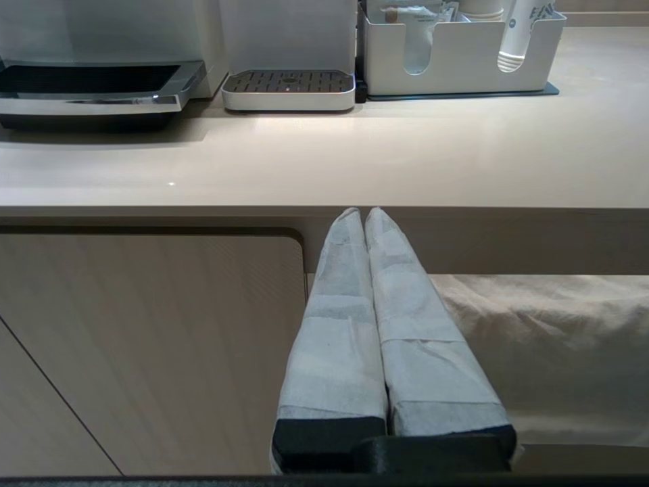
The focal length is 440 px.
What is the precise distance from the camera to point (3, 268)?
51.5cm

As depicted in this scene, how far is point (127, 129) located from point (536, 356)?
74.0 centimetres

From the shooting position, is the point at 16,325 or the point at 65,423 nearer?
the point at 16,325

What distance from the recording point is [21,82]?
58.6cm

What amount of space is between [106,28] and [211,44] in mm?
136

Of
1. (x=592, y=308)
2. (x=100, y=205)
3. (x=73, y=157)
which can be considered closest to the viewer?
(x=100, y=205)

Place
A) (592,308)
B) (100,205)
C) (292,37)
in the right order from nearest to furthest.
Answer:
(100,205) → (292,37) → (592,308)

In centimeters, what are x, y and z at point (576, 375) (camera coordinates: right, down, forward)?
(44.2, 23.2, 76.6)

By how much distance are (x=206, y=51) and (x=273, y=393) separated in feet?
1.68

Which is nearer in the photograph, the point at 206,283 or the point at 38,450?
the point at 206,283

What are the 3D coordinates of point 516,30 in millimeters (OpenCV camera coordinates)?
(270, -299, 619)

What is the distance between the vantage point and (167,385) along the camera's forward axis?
2.192 feet

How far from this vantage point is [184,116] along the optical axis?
62.1 cm

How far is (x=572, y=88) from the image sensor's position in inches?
27.03

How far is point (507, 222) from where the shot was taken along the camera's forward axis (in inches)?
17.90

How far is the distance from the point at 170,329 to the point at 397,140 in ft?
1.25

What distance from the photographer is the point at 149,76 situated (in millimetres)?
589

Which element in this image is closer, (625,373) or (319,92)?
(319,92)

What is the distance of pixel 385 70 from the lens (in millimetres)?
630

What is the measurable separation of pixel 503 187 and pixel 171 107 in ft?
1.29

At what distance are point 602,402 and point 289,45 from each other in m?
0.80

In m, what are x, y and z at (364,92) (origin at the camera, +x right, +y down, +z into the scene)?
(0.059, -0.221, 0.647)

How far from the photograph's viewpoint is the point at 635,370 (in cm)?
75.6
